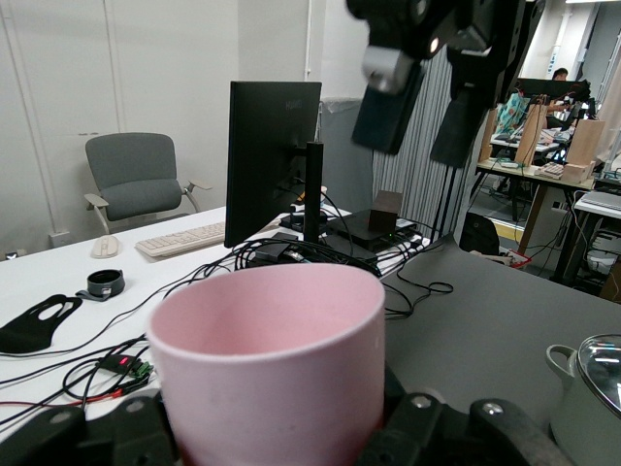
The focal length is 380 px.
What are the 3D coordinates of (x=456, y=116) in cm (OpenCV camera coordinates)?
(11.5, -9.7, 30.1)

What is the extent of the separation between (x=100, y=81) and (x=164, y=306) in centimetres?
224.1

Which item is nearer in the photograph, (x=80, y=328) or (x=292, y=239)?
(x=80, y=328)

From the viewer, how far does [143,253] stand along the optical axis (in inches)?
40.80

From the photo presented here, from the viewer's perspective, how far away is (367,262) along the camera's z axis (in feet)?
3.303

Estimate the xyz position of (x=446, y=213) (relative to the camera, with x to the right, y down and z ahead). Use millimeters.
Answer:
(422, -76, 1190)

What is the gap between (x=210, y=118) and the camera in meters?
2.455

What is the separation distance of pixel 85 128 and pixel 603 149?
9.704 ft

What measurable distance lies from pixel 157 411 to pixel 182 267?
0.916 m

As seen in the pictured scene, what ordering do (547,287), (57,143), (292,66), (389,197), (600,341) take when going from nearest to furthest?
(600,341)
(547,287)
(389,197)
(57,143)
(292,66)

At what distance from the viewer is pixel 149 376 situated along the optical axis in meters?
0.626

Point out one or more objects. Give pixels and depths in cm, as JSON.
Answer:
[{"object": "cup", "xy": [272, 359], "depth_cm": 8.7}]

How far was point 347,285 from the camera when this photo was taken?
13.8cm

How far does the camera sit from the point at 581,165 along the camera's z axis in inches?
86.70

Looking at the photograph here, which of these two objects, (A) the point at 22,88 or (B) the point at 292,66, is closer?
(A) the point at 22,88

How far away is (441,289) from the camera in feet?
3.133

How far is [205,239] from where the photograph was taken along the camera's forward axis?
1112 mm

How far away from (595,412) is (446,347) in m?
0.291
